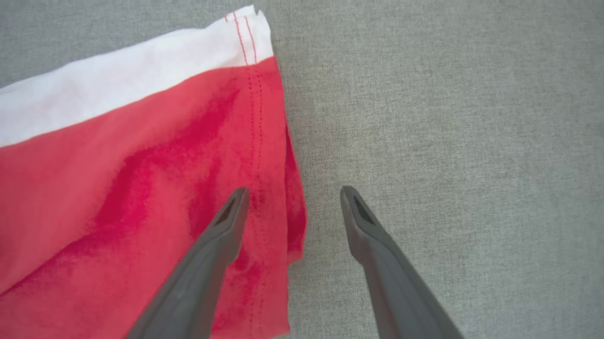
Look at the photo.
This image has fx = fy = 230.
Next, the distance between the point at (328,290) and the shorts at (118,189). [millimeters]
I get 137 mm.
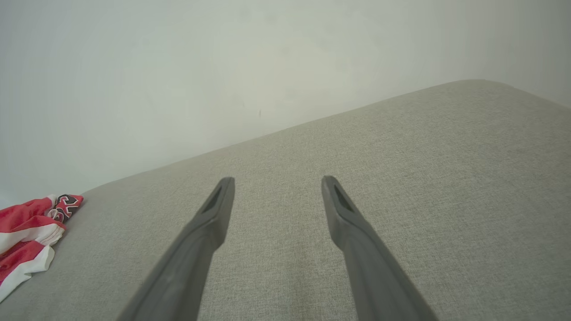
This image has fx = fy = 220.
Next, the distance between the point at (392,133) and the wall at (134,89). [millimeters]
I get 646 mm.
